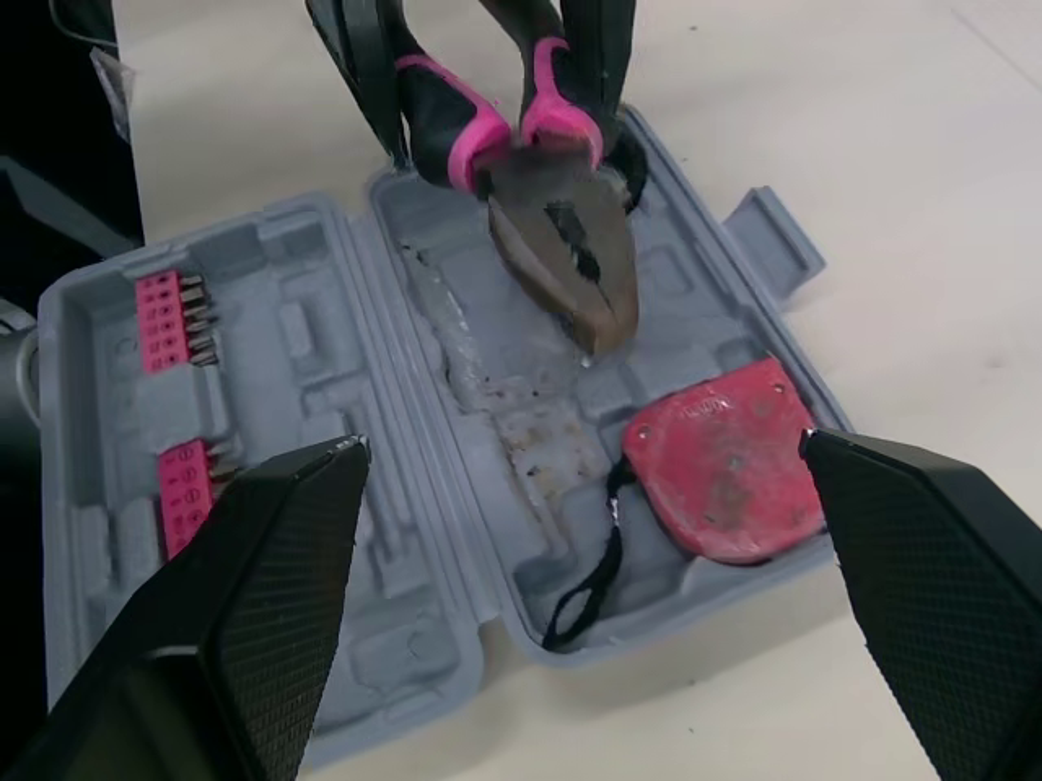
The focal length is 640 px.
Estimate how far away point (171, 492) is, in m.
0.21
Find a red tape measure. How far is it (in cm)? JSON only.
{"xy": [723, 462], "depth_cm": 19.7}
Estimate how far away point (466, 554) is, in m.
0.19
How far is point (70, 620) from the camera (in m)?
0.19
